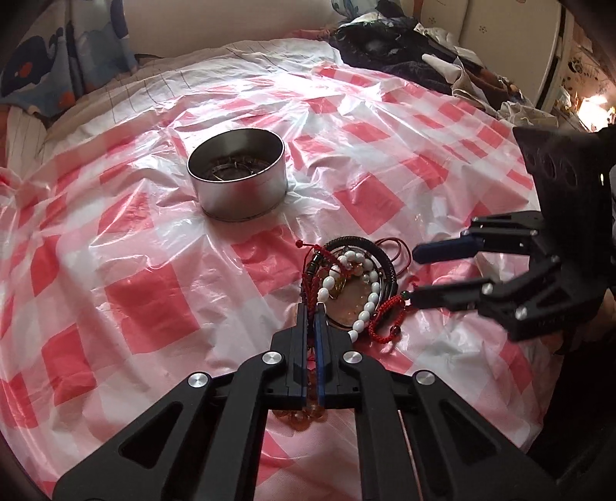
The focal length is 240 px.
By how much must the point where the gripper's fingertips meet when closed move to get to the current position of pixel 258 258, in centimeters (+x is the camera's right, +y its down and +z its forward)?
(-3.7, -3.0, 5.3)

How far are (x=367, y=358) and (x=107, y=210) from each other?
0.836 feet

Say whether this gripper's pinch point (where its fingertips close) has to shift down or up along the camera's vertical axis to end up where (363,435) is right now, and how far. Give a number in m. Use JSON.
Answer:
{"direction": "down", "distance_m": 0.017}

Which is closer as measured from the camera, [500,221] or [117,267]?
[117,267]

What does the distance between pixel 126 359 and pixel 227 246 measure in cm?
11.8

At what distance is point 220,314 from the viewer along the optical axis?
0.148 m

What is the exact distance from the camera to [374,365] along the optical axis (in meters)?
0.073

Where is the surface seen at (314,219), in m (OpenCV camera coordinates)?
(0.007, -0.029, 0.215)

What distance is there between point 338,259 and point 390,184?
0.126m

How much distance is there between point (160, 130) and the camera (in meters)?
0.295

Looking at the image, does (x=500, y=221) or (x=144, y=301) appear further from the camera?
(x=500, y=221)

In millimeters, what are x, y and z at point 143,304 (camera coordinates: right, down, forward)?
(-111, 36, 130)

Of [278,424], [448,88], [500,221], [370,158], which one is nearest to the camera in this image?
[278,424]

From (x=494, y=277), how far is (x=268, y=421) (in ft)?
0.740

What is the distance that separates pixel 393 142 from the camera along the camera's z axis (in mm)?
298

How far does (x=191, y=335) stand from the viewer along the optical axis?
0.134 metres

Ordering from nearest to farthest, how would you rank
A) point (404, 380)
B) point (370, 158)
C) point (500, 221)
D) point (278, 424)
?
point (404, 380) < point (278, 424) < point (500, 221) < point (370, 158)

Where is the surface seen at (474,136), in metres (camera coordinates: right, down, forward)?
(0.361, -0.247, 0.372)

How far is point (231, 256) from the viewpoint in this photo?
17.6cm

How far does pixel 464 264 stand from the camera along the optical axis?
186 millimetres

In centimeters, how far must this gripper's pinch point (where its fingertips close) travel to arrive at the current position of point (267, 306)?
4.0

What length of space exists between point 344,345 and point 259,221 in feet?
0.495

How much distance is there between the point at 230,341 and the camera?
14.0 centimetres

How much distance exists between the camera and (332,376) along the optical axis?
2.91 inches

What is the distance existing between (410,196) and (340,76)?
0.488m

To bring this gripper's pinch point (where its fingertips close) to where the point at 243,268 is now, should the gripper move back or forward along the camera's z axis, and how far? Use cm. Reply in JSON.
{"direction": "forward", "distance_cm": 4.2}

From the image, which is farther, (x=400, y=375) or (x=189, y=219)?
(x=189, y=219)
